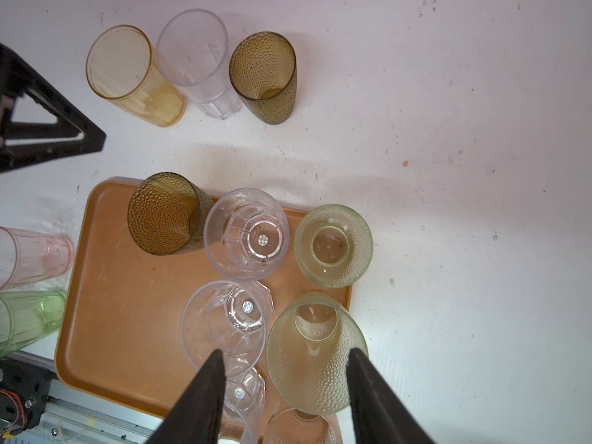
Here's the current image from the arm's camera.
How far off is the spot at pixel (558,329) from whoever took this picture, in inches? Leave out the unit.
11.2

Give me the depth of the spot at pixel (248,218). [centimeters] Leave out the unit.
30.9

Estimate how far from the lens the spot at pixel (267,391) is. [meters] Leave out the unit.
0.306

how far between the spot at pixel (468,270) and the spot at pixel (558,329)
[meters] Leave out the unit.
0.102

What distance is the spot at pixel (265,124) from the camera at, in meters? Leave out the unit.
0.339

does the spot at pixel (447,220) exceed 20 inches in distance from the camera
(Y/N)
N

